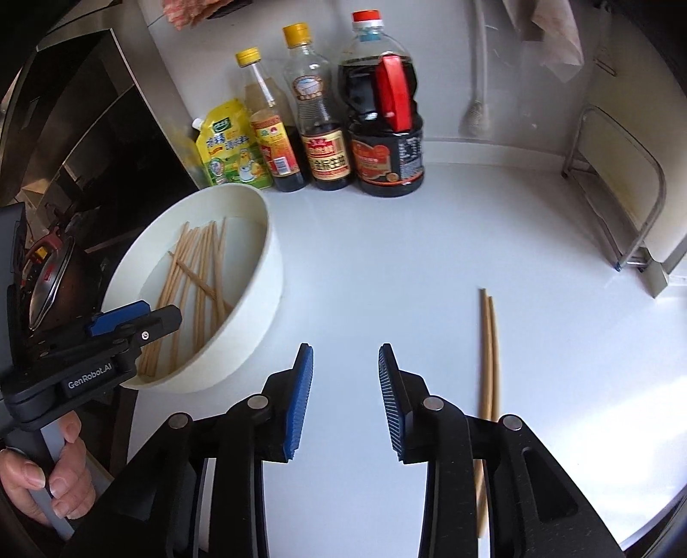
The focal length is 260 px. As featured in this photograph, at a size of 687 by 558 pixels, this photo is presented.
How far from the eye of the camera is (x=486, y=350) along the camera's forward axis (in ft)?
0.716

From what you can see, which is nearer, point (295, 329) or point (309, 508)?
point (309, 508)

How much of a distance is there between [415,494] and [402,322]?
0.164 meters

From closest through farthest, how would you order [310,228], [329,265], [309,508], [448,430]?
[448,430]
[309,508]
[329,265]
[310,228]

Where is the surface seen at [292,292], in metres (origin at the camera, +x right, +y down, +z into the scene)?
(-0.060, 0.000, 0.299)

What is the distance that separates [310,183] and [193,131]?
0.249 metres

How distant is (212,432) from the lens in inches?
2.64

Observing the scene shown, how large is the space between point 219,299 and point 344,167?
24.8cm

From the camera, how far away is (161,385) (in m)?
0.178

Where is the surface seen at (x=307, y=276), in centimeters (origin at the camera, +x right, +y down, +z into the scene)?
(-4.5, -1.9, 30.7)

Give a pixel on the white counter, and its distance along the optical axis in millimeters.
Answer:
(387, 266), 293 millimeters

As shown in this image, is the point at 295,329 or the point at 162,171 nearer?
the point at 295,329

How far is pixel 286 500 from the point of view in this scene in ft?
0.590

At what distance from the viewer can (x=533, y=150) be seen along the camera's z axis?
314mm

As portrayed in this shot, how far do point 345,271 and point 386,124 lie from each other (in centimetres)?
18.6

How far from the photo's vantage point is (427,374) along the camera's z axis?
0.223 m

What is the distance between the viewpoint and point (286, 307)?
290 mm

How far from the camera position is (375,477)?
0.182 m
